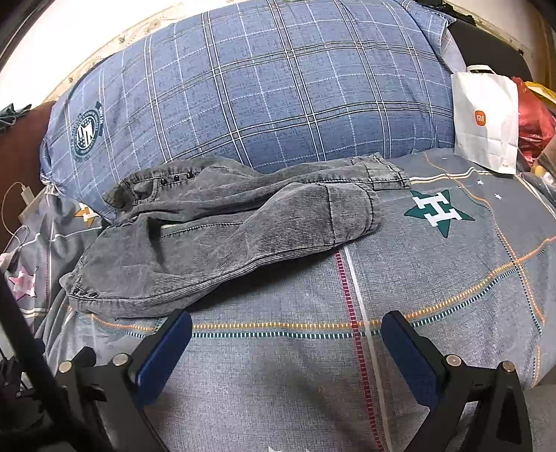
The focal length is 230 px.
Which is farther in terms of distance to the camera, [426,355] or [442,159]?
[442,159]

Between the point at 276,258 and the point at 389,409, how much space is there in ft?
0.537

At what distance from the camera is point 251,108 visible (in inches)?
16.80

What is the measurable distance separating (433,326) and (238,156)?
1.468ft

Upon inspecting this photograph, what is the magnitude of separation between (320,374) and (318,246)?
0.118 metres

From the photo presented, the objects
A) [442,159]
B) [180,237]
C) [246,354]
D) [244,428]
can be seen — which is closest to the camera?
[244,428]

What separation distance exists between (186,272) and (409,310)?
0.838 feet

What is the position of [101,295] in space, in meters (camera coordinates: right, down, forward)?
(-0.240, 0.088, 0.232)

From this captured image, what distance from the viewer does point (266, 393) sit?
0.502 feet

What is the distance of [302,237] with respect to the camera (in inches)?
8.19

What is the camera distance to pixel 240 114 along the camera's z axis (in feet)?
1.413

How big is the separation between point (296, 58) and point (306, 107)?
0.117 meters

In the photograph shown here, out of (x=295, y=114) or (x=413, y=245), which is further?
(x=295, y=114)

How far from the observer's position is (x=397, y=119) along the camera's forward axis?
424 mm

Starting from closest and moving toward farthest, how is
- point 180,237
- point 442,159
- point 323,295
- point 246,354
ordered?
point 246,354 < point 323,295 < point 180,237 < point 442,159

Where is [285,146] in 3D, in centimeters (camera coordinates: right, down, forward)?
(1.5, -16.7, 46.1)

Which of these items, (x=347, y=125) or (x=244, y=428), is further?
(x=347, y=125)

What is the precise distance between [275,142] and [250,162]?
6.8cm

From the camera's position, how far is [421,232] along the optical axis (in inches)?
9.50

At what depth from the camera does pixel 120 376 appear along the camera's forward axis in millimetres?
51

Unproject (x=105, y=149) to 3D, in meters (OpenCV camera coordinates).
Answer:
(-0.436, -0.204, 0.437)

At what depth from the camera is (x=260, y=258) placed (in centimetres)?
18.7

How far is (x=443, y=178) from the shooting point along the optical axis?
31.9 centimetres
